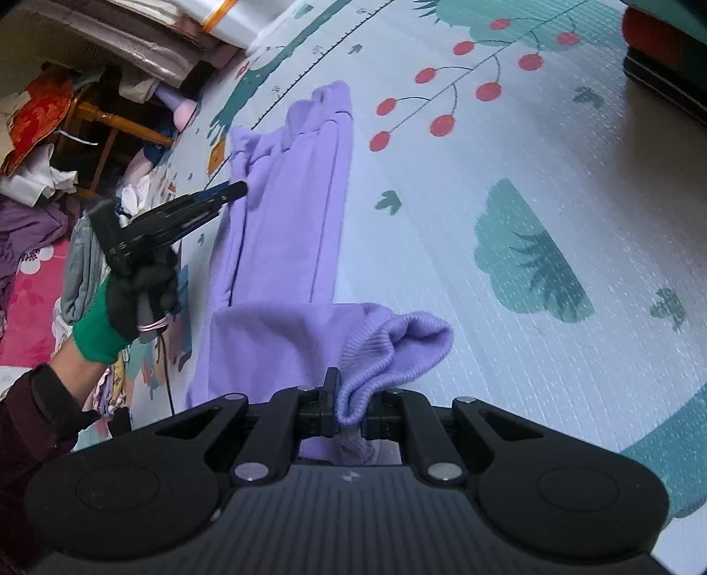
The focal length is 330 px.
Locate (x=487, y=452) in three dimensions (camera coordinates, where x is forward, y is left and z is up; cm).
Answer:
(6.2, -3.1, -3.4)

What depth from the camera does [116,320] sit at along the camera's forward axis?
291 mm

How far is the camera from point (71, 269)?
54.1cm

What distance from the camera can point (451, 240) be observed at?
20.9 centimetres

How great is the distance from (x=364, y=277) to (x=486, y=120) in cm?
15.6

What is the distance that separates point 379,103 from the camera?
28.3 cm

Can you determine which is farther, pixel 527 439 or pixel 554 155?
pixel 554 155

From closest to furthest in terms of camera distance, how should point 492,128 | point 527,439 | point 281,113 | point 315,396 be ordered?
point 527,439 < point 315,396 < point 492,128 < point 281,113

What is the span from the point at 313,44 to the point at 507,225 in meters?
0.47

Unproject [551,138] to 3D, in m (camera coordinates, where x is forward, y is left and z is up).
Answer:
(0.168, -0.137, 0.107)

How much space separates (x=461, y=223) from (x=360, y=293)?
0.09m

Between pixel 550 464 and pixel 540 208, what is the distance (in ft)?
0.55

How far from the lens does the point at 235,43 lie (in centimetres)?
59.7

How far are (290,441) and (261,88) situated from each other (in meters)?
0.62

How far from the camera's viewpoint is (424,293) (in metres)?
0.21

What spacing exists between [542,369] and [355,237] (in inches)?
6.88

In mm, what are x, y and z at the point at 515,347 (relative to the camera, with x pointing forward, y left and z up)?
(168, -96, -28)

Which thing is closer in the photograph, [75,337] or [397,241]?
[397,241]

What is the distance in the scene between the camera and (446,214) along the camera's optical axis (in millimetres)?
214

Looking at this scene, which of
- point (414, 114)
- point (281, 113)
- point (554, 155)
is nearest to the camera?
point (554, 155)

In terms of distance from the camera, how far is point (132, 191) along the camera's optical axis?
922mm

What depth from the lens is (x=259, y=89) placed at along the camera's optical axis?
1.650ft

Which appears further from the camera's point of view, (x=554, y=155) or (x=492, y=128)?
(x=492, y=128)
